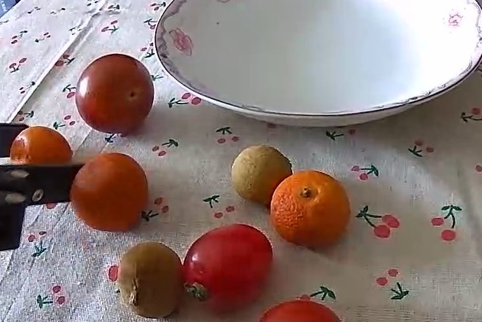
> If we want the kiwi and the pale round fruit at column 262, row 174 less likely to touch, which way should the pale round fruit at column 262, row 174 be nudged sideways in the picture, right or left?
Right.
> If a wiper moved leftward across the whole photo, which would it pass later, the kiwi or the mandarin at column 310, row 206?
The kiwi.
